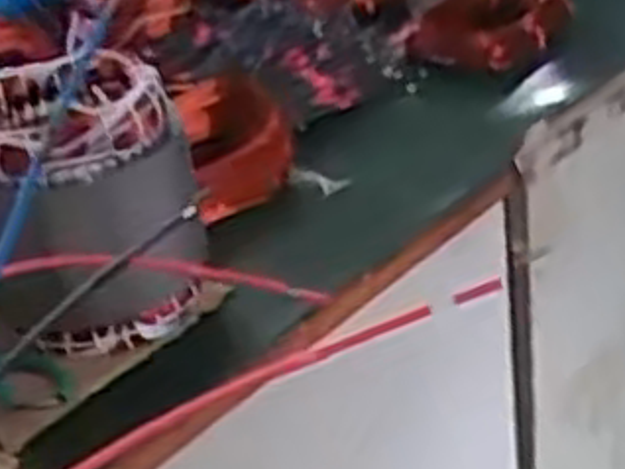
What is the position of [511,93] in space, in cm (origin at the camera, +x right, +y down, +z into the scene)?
(17.9, -12.6, 117.8)

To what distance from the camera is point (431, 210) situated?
1.051 metres

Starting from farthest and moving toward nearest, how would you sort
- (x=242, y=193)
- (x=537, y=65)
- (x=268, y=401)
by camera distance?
(x=537, y=65) > (x=242, y=193) > (x=268, y=401)

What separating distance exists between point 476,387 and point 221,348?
0.325m

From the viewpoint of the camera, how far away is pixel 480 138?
1103 mm

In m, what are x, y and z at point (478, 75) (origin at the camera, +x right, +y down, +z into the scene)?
(0.151, -0.144, 1.194)

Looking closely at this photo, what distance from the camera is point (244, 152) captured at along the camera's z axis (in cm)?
104.9

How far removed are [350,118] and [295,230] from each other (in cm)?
18.4

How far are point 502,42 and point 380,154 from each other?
0.205 m

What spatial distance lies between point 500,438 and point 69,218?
0.540 meters

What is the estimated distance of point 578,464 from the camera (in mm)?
1379

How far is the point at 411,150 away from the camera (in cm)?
110.7

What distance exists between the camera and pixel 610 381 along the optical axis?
1.392 m

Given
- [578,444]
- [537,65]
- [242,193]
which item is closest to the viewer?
[242,193]

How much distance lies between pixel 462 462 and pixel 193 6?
57.4 centimetres

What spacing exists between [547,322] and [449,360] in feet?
0.563

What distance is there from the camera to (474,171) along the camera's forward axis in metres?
1.064

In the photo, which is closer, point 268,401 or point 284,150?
point 268,401

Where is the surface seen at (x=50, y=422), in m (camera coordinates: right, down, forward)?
(-0.167, 0.120, 0.829)

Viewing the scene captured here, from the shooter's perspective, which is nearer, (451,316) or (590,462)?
(451,316)

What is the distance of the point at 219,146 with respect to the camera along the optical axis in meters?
1.132

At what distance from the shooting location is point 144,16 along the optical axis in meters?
1.374
